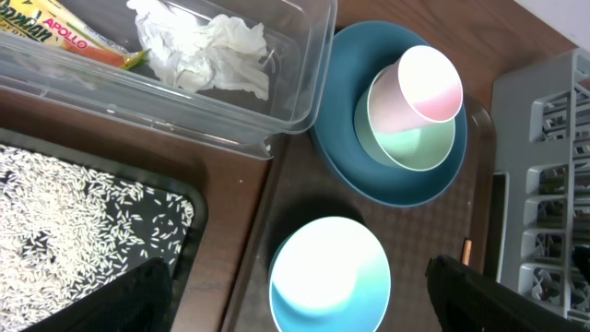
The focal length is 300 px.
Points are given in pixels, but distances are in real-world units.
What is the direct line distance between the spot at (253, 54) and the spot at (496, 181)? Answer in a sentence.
The distance of the spot at (253, 54) from the spot at (496, 181) is about 35.8cm.
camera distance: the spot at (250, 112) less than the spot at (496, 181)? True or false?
True
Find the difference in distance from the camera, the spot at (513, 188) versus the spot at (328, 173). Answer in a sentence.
The additional distance from the camera to the spot at (513, 188), beyond the spot at (328, 173), is 5.1cm.
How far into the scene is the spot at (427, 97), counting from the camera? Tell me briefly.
Measured from the camera, the spot at (427, 97) is 30.7cm away.
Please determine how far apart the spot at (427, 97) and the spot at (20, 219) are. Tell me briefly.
Straight-line distance, the spot at (427, 97) to the spot at (20, 219): 37.1cm.
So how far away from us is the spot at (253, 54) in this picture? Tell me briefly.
From the lens, the spot at (253, 54) is about 28.8cm away.
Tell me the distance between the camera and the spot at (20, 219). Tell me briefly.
The camera is separated from the spot at (20, 219) by 22.6cm.
